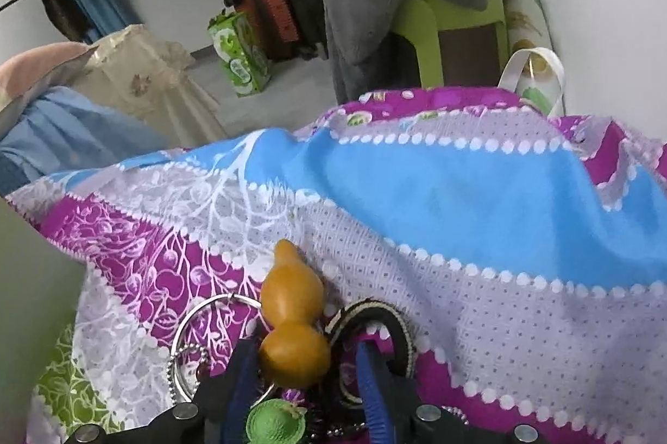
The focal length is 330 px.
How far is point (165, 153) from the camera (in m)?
0.369
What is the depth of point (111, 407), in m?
0.153
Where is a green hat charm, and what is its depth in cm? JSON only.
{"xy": [275, 425], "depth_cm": 12.6}
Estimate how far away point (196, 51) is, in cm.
193.0
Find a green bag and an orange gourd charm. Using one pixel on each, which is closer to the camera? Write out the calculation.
Green bag: at (240, 53), depth ≈ 109.6 cm
Orange gourd charm: at (294, 324), depth ≈ 12.2 cm
Depths: 12.2 < 109.6
Answer: orange gourd charm
